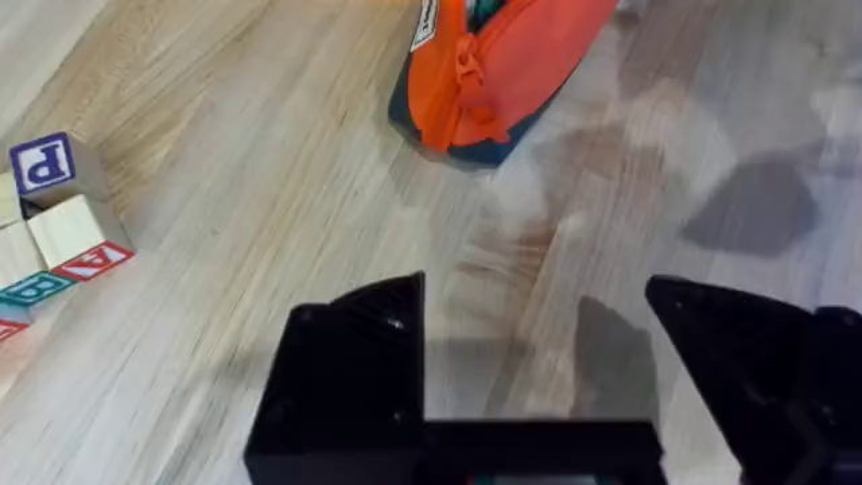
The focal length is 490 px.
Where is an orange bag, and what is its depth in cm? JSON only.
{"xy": [482, 78], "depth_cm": 22.9}
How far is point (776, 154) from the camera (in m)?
0.311
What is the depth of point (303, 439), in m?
0.123
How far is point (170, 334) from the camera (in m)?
0.264
